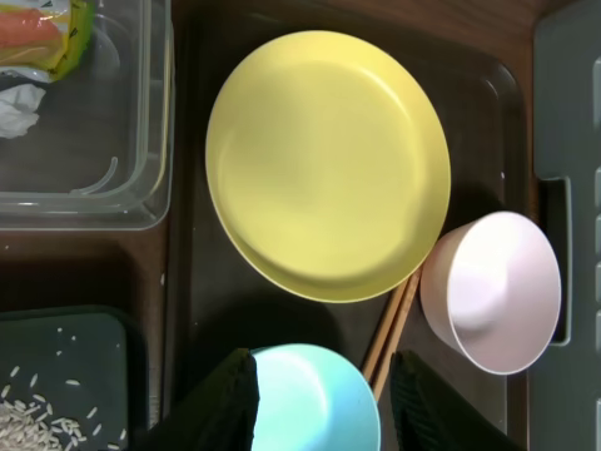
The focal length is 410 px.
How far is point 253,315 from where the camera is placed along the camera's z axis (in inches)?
10.52

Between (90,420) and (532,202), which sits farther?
(532,202)

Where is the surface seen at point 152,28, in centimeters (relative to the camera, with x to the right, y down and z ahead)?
(-8.9, -11.8, 24.7)

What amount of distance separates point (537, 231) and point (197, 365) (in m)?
0.266

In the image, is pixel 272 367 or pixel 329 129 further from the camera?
pixel 329 129

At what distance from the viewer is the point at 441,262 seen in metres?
0.288

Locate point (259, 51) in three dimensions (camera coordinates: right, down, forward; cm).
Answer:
(-2.5, -10.8, 25.4)

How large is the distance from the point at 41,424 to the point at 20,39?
7.74 inches

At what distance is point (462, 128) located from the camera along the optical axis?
345mm

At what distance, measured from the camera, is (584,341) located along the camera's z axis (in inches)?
12.67

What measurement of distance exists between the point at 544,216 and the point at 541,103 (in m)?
0.108

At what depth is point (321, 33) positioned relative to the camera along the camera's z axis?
27.2cm

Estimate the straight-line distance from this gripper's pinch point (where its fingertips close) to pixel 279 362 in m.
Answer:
0.173

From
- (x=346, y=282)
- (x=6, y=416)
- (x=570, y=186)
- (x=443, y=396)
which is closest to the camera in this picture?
(x=443, y=396)

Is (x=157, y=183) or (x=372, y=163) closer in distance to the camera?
(x=157, y=183)

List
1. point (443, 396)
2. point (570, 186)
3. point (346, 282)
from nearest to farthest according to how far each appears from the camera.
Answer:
point (443, 396)
point (346, 282)
point (570, 186)

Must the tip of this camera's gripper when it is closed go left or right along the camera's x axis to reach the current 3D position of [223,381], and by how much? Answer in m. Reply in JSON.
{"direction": "left", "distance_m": 0.018}

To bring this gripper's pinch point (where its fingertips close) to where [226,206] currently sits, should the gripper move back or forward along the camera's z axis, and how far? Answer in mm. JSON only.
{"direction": "forward", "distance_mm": 162}

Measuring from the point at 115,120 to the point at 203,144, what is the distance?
51 millimetres

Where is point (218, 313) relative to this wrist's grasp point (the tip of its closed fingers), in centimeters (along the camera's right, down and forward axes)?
(-5.5, 2.2, 16.4)

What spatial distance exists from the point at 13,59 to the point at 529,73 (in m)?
0.411

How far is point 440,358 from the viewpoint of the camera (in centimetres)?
32.3

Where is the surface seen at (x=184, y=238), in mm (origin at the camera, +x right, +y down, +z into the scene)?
(-71, 8, 253)

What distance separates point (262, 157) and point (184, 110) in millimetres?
56

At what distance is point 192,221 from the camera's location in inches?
10.05

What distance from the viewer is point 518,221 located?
0.986ft

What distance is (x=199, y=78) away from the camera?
0.858 ft
